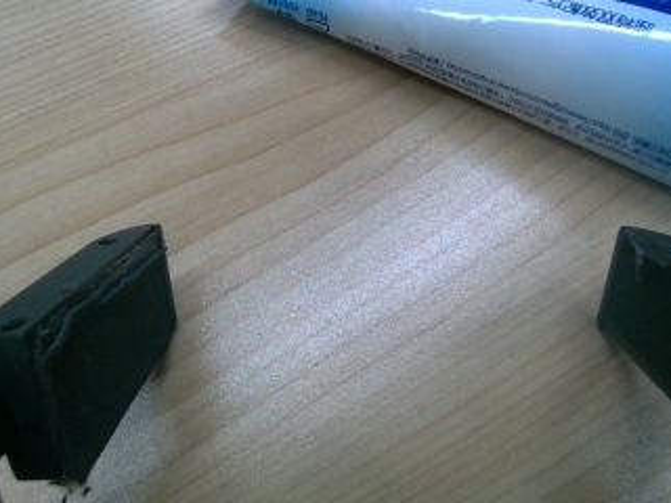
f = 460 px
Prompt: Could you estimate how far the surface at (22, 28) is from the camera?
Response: The depth is 0.135 metres.

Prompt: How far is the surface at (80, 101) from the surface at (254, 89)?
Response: Around 0.046 metres, point to point.

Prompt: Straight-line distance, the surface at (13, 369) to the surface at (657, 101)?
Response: Somewhere around 0.119 metres.

